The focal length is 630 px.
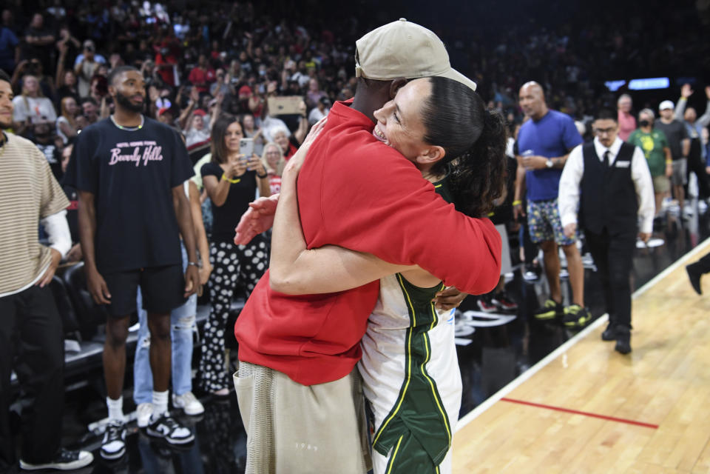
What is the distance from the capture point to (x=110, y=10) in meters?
10.8

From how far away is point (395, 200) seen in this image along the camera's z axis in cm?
121

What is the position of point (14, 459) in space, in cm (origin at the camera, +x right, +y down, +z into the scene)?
(-166, 108, 305)

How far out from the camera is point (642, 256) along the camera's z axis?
25.2 feet

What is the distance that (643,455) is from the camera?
302 cm

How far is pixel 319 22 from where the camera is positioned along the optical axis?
54.3 ft

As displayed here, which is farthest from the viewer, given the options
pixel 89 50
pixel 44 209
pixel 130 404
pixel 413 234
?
pixel 89 50

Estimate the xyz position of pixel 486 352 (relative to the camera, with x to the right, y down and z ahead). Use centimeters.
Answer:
(97, 85, 463)

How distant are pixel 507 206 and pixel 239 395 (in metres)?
3.96

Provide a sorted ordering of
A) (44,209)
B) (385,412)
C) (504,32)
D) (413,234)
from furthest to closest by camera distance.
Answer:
(504,32) → (44,209) → (385,412) → (413,234)

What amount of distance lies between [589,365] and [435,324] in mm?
3153

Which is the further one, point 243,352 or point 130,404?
point 130,404

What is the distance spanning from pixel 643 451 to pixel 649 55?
19.0 meters

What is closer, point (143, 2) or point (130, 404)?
point (130, 404)

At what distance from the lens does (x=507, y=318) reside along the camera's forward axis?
547cm

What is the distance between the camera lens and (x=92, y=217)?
10.9ft

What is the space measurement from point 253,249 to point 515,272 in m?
4.04

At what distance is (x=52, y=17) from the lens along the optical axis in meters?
9.61

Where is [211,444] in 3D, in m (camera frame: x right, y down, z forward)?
(-0.77, 1.11, 3.36)

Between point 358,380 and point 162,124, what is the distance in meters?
2.43

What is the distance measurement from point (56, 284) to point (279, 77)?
312 inches

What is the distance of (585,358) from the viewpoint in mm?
4426
